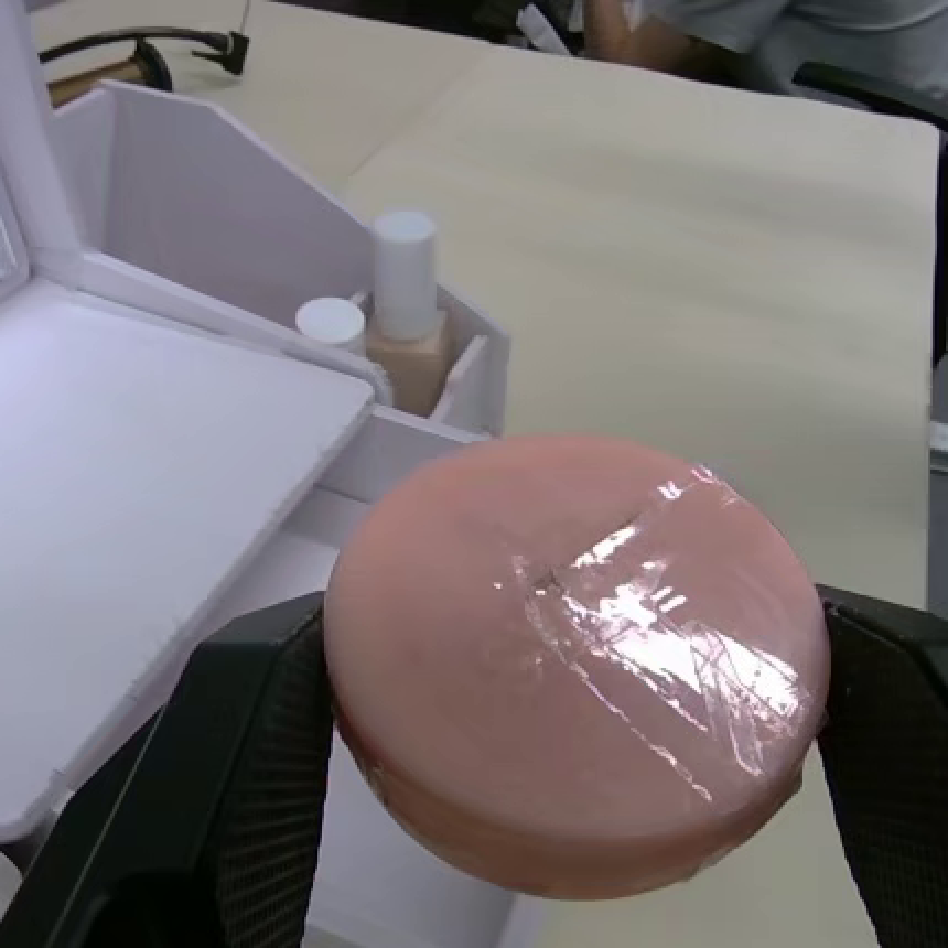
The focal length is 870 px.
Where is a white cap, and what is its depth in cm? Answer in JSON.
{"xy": [404, 237], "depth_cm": 32.6}
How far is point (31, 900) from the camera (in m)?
0.06
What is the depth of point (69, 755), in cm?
17.6
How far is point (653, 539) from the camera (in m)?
0.10
